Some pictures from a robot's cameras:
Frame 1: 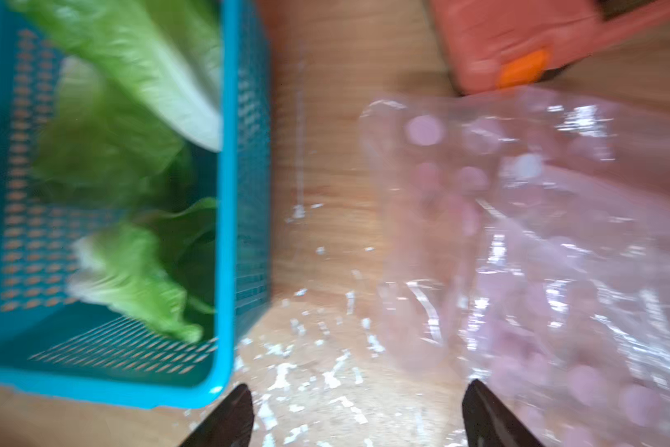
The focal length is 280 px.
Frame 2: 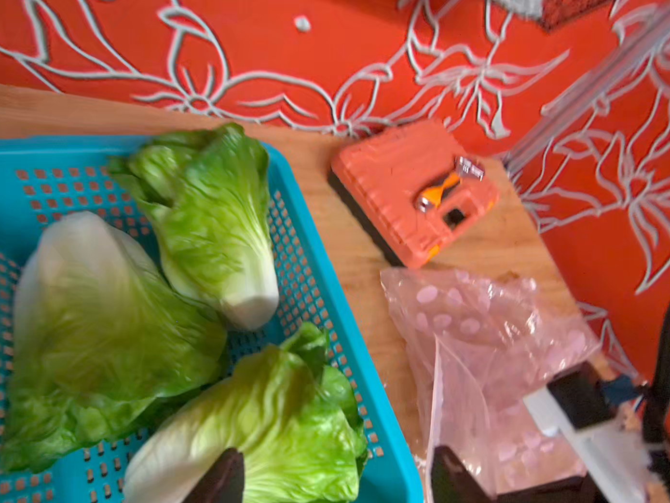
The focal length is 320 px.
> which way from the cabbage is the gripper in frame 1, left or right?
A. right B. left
A
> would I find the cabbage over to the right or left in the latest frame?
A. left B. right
A
